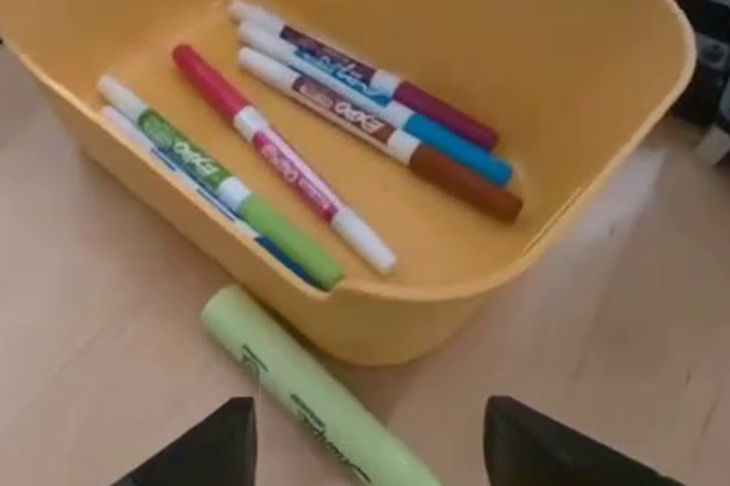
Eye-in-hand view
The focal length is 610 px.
Input: Tell me if the tool tip is pointed at the yellow-green highlighter at [351, 438] with no more than 2.5 centimetres of miss.
Output: No.
Input: Approach-axis distance from fingertips to the yellow-green highlighter at [351, 438], please.
Output: 6.7 centimetres.
